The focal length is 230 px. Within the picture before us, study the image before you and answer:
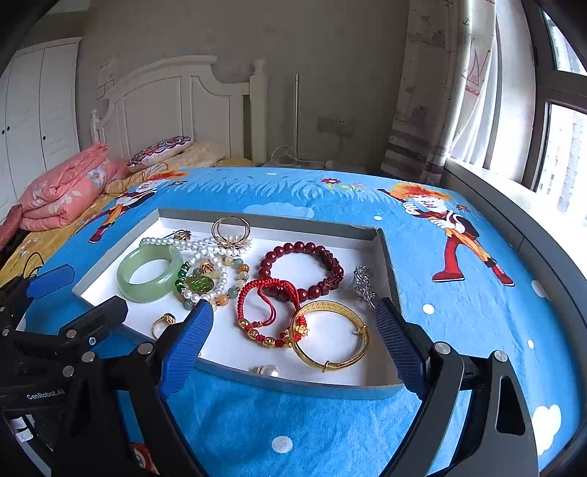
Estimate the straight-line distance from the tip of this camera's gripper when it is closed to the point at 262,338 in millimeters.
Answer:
46

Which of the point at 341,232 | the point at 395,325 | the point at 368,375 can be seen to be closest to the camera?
the point at 395,325

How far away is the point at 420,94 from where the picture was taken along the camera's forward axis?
61.3 cm

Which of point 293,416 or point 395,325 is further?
point 293,416

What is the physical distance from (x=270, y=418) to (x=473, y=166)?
0.789 meters

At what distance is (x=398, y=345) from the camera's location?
0.080 m

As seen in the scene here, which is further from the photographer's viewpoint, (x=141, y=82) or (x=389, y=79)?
(x=141, y=82)

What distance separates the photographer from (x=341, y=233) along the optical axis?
241 mm

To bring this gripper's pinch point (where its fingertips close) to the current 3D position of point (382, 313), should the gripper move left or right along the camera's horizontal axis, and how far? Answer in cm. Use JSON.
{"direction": "right", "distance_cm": 4.2}

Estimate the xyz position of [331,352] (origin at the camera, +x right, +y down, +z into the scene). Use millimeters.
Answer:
(27, 80, 149)

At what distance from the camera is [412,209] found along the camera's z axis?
353 millimetres

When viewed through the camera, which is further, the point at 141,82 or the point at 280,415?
the point at 141,82

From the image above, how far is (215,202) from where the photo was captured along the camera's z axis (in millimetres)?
353

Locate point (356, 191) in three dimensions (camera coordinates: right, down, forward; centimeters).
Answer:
(11.4, -9.5, 40.3)

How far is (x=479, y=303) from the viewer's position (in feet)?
0.582

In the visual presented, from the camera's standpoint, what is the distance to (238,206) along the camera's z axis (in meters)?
0.343

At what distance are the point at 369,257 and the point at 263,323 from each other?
133 millimetres

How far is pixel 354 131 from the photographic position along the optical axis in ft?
3.363

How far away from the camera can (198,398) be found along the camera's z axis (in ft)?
0.378

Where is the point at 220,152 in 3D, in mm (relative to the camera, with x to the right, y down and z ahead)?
(-404, -489, 1111)

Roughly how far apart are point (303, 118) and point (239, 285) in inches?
42.37

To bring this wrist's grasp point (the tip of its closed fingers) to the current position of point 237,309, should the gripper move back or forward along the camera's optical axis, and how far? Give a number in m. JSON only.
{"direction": "forward", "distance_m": 0.043}

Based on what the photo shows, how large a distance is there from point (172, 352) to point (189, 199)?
354mm

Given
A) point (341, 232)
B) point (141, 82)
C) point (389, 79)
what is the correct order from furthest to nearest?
point (141, 82) → point (389, 79) → point (341, 232)

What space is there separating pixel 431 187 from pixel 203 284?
530 mm

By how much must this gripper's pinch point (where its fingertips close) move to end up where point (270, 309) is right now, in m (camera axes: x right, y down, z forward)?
(-0.022, 0.019, 0.052)

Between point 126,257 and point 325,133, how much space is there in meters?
1.092
